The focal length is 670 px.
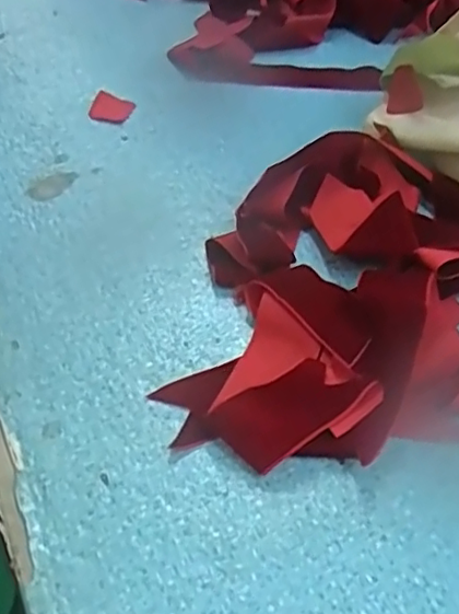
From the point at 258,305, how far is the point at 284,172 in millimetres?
107

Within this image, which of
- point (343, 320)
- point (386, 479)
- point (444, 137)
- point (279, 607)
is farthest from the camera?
point (444, 137)

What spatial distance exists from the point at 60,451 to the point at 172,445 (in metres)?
0.052

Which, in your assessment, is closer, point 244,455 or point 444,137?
point 244,455

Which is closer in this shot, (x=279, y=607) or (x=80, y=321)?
(x=279, y=607)

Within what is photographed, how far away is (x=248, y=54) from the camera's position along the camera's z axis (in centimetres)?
61.8

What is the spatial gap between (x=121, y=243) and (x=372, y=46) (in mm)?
348

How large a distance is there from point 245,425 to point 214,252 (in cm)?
13.3

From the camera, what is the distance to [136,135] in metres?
0.522

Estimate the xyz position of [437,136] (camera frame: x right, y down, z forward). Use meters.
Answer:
(0.142, -0.116, 0.437)

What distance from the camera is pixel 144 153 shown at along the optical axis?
19.95 inches

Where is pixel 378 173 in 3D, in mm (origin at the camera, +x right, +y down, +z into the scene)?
(103, -92, 449)

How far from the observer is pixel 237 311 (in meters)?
0.391

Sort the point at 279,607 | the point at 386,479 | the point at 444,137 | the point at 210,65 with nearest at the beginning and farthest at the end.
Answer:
the point at 279,607
the point at 386,479
the point at 444,137
the point at 210,65

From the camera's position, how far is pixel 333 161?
0.441 meters

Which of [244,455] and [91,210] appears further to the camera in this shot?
[91,210]

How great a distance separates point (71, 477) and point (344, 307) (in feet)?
0.540

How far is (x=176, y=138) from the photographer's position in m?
0.518

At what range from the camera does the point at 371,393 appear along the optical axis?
327mm

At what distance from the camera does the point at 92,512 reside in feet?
1.026

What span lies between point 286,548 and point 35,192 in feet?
0.978

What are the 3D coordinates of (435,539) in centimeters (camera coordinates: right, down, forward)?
(9.1, 10.2, 29.7)

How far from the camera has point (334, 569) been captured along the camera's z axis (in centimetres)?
29.2
